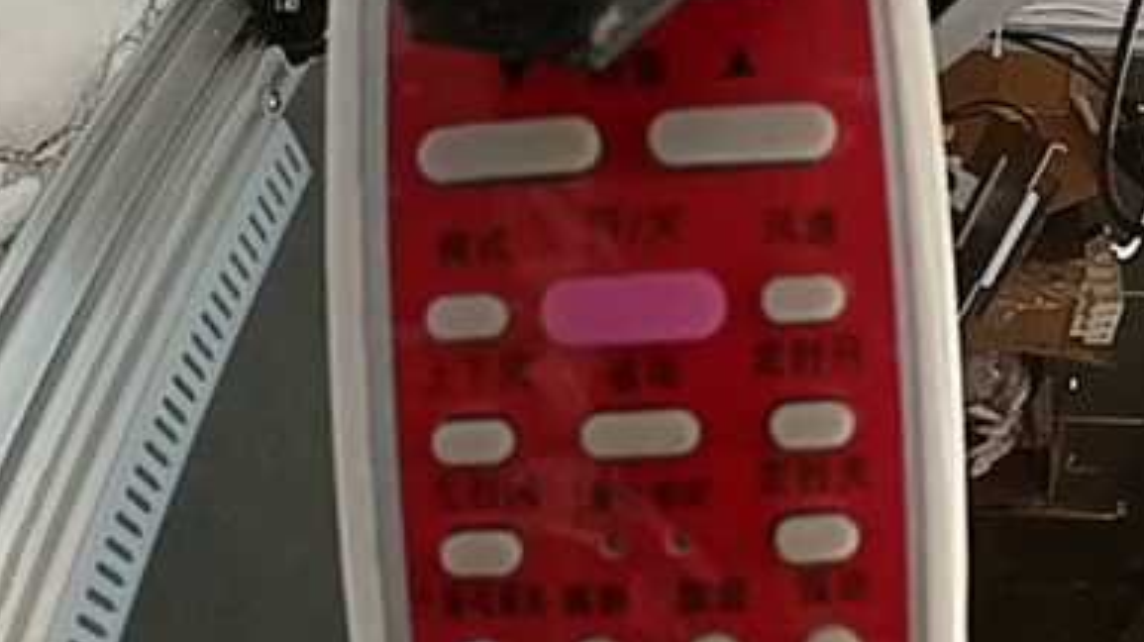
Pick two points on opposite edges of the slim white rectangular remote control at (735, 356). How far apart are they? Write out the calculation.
Actual size: about 5.1 cm
Endpoints: (334, 368), (955, 350)
Size in the image = sqrt((955 - 334)^2 + (368 - 350)^2) = 621 px
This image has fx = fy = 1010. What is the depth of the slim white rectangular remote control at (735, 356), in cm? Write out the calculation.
Distance from the camera = focal length * actual size / size in the image = 1010 * 5.1 / 621 = 8.3 cm
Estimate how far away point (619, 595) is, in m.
0.08
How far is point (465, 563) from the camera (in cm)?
7.9
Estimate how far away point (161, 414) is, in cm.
37.0
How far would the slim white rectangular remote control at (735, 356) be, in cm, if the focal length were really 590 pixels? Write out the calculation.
Distance from the camera = focal length * actual size / size in the image = 590 * 5.1 / 621 = 4.8 cm
